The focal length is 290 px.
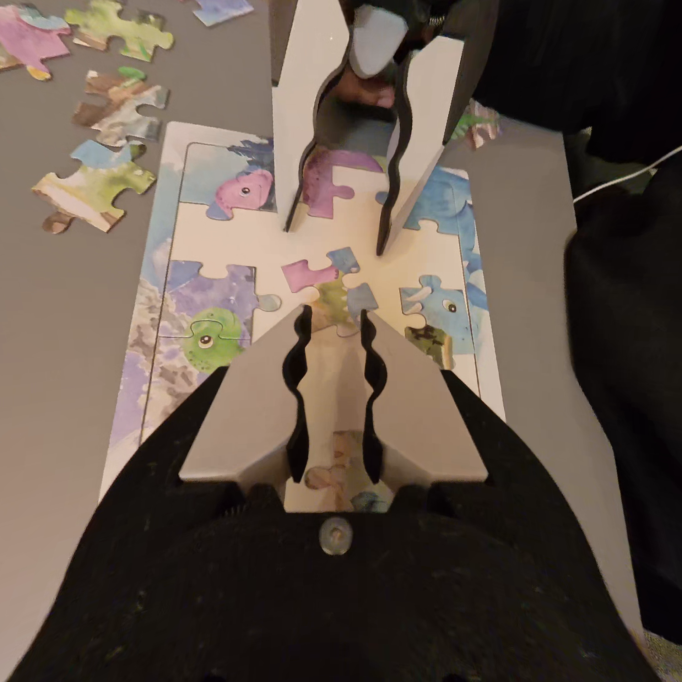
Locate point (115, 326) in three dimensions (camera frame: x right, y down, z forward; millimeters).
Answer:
(-117, -7, 149)

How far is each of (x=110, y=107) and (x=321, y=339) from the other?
0.648 feet

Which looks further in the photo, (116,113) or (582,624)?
(116,113)

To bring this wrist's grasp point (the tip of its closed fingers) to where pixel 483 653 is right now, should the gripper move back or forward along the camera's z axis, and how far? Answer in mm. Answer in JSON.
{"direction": "back", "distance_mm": 114}

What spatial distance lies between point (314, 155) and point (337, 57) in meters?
0.07

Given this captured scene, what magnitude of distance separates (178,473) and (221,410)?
0.75 inches

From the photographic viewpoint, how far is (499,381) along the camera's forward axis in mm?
184

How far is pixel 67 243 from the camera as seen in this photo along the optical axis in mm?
155

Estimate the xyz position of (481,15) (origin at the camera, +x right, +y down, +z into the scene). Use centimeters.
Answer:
(6.4, -14.7, 13.0)

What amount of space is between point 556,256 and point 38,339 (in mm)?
332

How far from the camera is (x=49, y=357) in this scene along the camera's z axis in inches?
5.48

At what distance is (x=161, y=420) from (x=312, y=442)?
0.08m

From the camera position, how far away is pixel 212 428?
74 millimetres

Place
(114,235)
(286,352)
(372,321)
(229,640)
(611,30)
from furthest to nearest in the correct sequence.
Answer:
1. (611,30)
2. (114,235)
3. (372,321)
4. (286,352)
5. (229,640)

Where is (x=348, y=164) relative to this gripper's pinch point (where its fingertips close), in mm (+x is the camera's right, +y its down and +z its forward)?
(5, -112, 52)

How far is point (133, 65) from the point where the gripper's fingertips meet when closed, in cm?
22.3

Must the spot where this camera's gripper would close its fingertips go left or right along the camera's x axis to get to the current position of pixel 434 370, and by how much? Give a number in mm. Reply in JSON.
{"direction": "right", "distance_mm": 31}

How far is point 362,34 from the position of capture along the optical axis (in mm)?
147

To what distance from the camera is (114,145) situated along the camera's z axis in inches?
6.86

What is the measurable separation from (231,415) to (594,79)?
367 mm

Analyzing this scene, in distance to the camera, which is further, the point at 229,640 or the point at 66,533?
the point at 66,533

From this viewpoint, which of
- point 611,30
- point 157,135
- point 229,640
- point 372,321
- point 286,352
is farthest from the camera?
point 611,30

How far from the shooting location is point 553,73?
9.12 inches

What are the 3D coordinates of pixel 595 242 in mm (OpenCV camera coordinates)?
(186, -72, 210)

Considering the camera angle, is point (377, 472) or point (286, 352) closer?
point (377, 472)

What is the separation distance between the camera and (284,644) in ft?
0.13

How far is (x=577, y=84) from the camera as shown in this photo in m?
0.24
